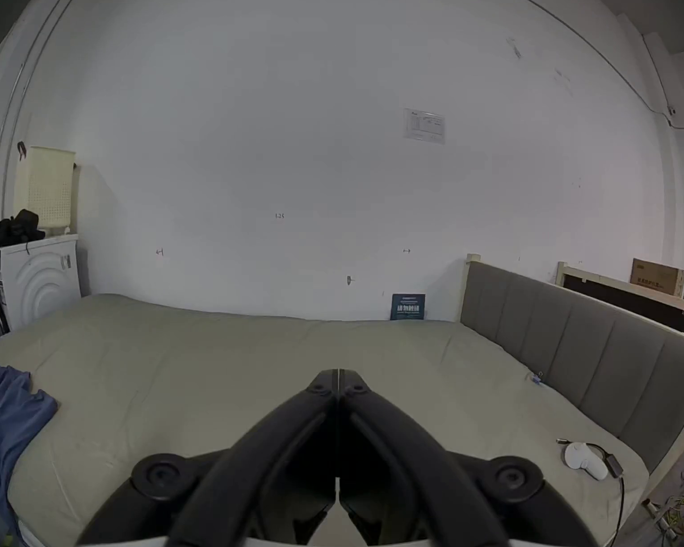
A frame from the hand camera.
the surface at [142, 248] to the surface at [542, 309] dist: 1750 millimetres
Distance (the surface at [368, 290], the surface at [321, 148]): 703 millimetres
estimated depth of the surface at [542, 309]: 641 millimetres
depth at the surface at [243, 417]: 493 millimetres
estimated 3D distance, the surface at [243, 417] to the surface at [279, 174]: 964 millimetres
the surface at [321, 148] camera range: 1061 millimetres
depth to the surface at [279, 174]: 1067 millimetres
